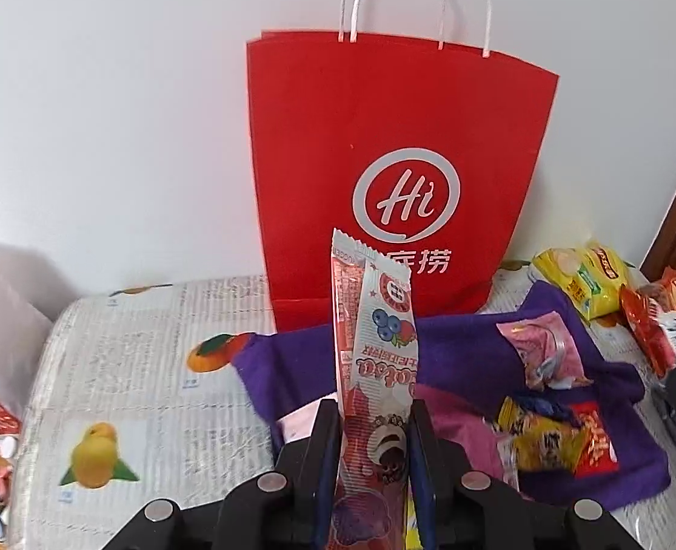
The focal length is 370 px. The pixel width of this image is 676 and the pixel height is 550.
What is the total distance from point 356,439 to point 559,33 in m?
0.447

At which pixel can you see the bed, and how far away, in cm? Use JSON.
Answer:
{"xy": [135, 356], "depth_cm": 34.0}

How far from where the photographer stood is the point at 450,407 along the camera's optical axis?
0.220m

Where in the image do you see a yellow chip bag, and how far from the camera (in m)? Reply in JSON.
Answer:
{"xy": [582, 277], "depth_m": 0.377}

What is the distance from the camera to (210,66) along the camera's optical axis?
0.293 meters

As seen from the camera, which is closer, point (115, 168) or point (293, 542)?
point (293, 542)

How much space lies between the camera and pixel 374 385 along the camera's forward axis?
0.100m

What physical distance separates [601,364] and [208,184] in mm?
447

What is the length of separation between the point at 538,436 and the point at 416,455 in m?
0.219

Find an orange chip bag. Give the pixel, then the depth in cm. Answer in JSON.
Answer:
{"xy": [673, 295], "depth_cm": 35.0}

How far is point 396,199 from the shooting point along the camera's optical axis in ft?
0.903

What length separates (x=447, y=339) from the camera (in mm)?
344

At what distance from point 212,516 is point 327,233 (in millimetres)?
241

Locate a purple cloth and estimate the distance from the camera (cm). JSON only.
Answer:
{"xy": [467, 356], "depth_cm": 34.1}

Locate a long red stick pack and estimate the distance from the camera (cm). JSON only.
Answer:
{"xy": [371, 429], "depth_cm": 9.5}

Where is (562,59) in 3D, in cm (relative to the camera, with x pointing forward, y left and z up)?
(31.8, -24.6, 25.9)

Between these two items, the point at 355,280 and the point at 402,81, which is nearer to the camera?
the point at 355,280

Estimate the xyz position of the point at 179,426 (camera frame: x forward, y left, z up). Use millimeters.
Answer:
(285, 141, -127)

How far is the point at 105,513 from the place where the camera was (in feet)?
0.699

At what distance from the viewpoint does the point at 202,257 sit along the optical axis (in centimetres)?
41.9

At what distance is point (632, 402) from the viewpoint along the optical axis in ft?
0.863

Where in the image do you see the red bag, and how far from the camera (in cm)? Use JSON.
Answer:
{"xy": [394, 168], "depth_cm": 25.8}

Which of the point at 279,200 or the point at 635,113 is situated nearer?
the point at 279,200
